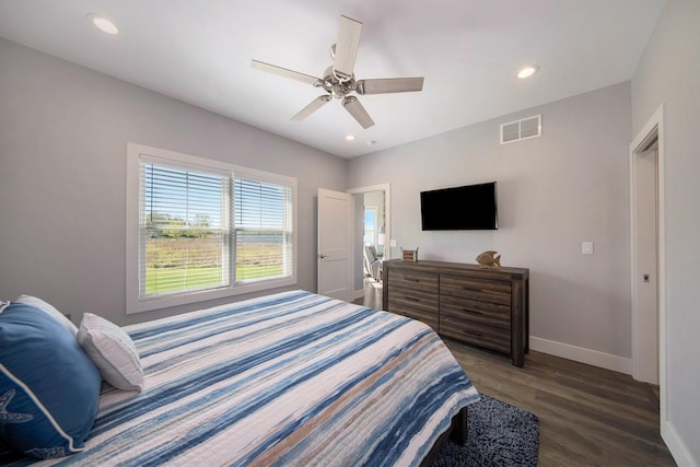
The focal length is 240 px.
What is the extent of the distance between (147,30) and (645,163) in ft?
13.6

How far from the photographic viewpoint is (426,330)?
155cm

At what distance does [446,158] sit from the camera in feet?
11.1

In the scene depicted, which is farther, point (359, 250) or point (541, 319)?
point (359, 250)

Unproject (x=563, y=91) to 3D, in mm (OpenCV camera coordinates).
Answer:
(2167, -1441, 2416)

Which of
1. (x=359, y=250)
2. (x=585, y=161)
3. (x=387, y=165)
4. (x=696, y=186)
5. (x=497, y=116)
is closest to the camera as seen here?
(x=696, y=186)

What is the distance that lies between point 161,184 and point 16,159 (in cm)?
89

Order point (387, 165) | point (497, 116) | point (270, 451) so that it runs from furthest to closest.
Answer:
point (387, 165), point (497, 116), point (270, 451)

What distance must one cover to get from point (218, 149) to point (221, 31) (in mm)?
1429

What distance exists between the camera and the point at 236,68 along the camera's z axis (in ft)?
6.89

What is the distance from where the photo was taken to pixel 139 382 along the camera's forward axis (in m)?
0.93

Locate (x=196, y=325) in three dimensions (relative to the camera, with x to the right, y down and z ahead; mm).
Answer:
(-1024, 612, 1589)

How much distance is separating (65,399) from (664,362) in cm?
293

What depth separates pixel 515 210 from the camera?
9.27 feet

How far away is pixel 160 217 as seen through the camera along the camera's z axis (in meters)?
2.51

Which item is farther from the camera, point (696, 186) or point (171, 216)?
point (171, 216)

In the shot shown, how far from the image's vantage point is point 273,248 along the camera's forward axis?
139 inches

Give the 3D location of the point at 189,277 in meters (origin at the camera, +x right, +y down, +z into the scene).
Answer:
(-1.82, 0.50, 2.70)

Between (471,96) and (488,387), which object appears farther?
(471,96)

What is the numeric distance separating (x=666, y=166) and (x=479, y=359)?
6.90 ft

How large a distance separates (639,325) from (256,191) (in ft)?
14.0

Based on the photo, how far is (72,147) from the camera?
2.03 meters

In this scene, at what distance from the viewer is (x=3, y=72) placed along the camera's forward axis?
178 cm
